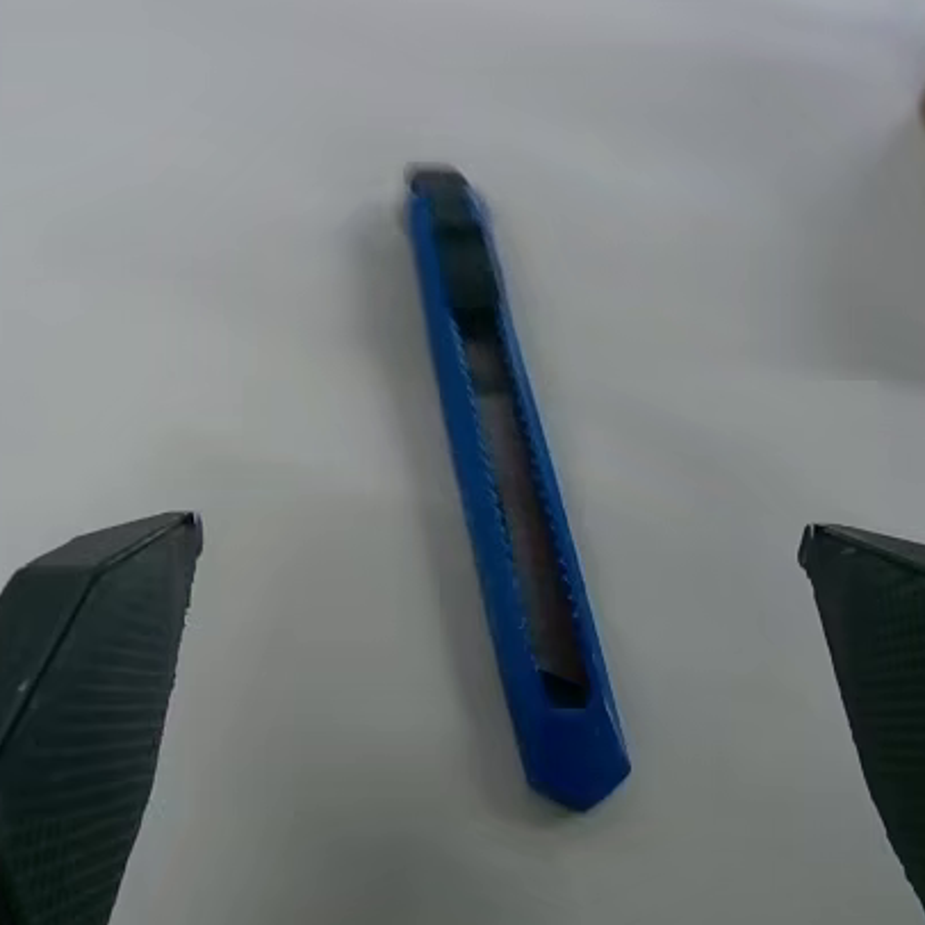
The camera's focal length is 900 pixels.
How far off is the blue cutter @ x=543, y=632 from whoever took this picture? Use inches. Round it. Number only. 5
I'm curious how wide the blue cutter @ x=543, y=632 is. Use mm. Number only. 14
